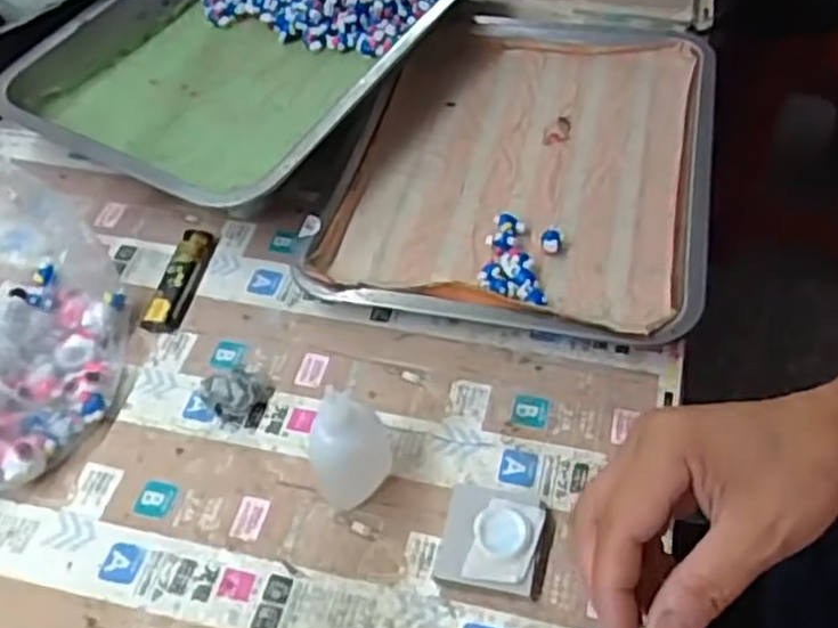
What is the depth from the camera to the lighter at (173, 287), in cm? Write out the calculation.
Edge pixels: (204, 231), (155, 333)
True size parallel to the image plane: about 7.6 cm
Apparent size = sqrt((204 - 155)^2 + (333 - 231)^2) = 113 px
Focal length: about 810 px
Distance = focal length * true size / apparent size = 810 * 7.6 / 113 = 54.5 cm
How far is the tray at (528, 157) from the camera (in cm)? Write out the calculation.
Edge pixels: (297, 256), (708, 253)
True size parallel to the image plane: about 30.3 cm
Apparent size = sqrt((708 - 297)^2 + (256 - 253)^2) = 411 px
Distance = focal length * true size / apparent size = 810 * 30.3 / 411 = 59.7 cm
